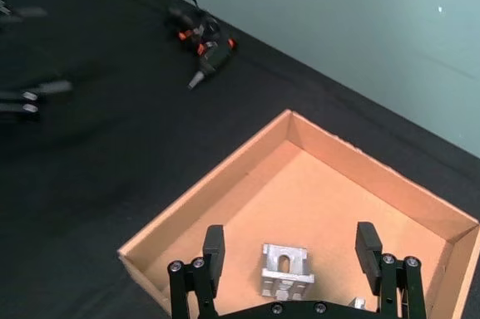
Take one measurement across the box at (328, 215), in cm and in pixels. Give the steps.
Physical size: about 25.1 cm
Edge pixels: (166, 209), (477, 221)
Size in the image = sqrt((477 - 166)^2 + (221 - 209)^2) = 311 px
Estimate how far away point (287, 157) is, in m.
0.342
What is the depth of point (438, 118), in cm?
66.6
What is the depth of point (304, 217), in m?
0.295
